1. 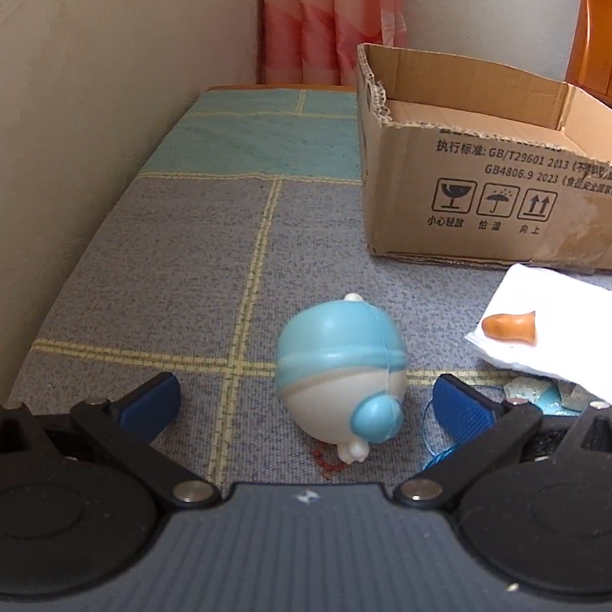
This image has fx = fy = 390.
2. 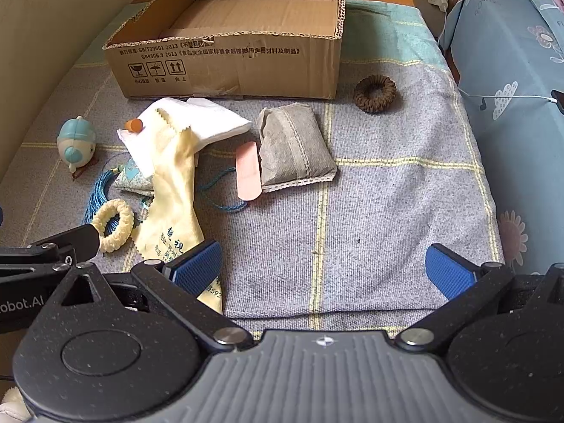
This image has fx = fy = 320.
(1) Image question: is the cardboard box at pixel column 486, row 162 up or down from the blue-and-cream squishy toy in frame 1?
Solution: up
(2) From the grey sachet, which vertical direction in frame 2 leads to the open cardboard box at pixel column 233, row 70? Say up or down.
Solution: up
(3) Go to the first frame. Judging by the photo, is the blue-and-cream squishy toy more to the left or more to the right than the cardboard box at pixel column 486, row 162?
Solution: left
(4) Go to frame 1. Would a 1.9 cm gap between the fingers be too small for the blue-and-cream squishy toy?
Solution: yes
